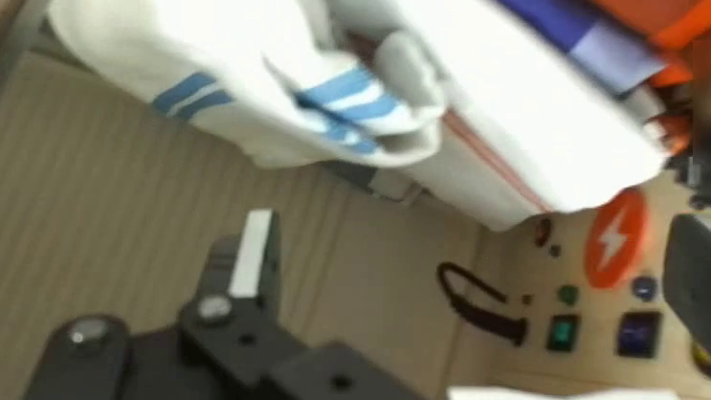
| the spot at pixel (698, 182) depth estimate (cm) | 20.7 |
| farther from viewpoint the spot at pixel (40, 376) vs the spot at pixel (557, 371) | spot at pixel (557, 371) |
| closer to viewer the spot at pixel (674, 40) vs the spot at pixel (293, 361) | spot at pixel (293, 361) |
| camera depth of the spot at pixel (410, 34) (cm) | 23.1 |
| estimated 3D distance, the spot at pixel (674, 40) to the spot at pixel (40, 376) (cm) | 20.2 |
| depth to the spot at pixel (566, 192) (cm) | 25.1 |
